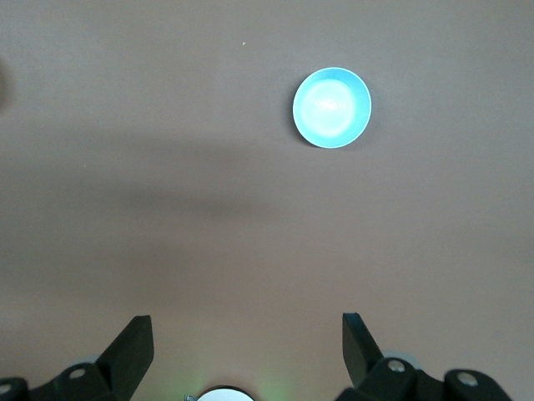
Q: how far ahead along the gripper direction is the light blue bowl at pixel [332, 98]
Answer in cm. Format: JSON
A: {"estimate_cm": 38.1}
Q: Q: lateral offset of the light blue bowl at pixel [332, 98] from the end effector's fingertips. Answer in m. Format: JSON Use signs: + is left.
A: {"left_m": -0.117}
